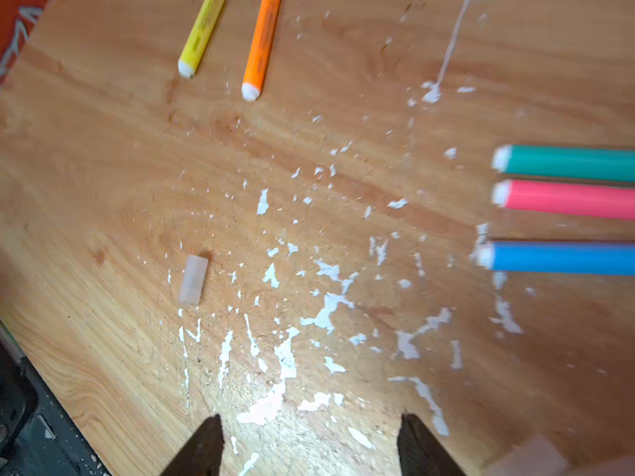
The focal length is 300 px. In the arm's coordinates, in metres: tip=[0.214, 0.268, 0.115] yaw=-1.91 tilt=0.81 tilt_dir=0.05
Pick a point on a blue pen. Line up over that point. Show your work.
Blue pen: at (504, 255)
Spot straight below the gripper: (366, 389)
Gap right in the picture ≈ 0.080 m
Gap up in the picture ≈ 0.067 m
Picture right, in the arm's axes = (cos(yaw), sin(yaw)) = (cos(-1.91), sin(-1.91)) = (-0.333, -0.943)
Picture up, in the arm's axes = (-sin(yaw), cos(yaw)) = (0.943, -0.333)
Move = gap right * picture right + gap up * picture up = 0.080 * (-0.333, -0.943) + 0.067 * (0.943, -0.333) = (0.037, -0.098) m
New position = tip + move = (0.214, 0.268) + (0.037, -0.098) = (0.251, 0.170) m
Length of the move = sqrt(0.037^2 + (-0.098)^2) = 0.105 m
Lined up before moving (within 0.02 m)? 0.105 >= 0.02, so no
